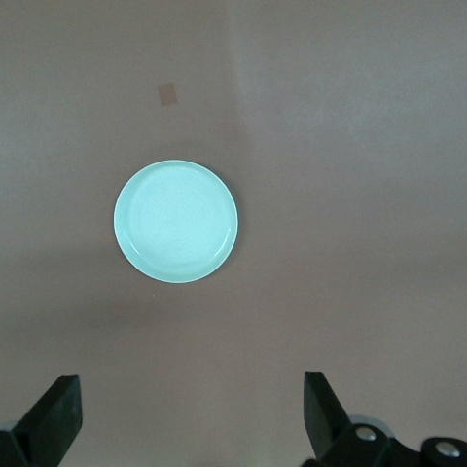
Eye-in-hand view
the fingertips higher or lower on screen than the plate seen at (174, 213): lower
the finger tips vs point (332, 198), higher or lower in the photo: lower
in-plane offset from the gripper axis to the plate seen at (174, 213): 0.056 m to the left, 0.063 m up
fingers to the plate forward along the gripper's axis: 0.410 m
